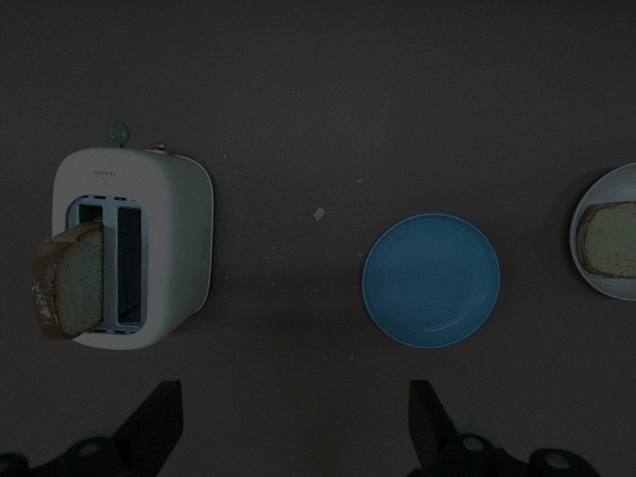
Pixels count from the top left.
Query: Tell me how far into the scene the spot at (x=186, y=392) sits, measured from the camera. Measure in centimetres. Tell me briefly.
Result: Roughly 60.3 cm.
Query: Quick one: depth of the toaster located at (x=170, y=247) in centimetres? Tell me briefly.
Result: Around 41.7 cm.
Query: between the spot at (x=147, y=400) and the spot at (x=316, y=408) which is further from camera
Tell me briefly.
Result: The spot at (x=316, y=408), it's more distant.
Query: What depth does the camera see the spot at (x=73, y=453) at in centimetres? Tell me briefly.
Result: Somewhere near 10.1 cm.
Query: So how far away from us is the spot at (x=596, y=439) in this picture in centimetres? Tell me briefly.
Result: Close to 60.6 cm.
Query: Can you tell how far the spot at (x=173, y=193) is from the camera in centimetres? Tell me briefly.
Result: The camera is 41.6 cm from the spot at (x=173, y=193).
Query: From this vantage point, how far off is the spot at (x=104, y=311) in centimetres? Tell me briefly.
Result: It's 42.0 cm away.
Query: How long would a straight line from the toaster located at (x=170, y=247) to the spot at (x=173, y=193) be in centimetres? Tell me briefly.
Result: About 5.9 cm apart.
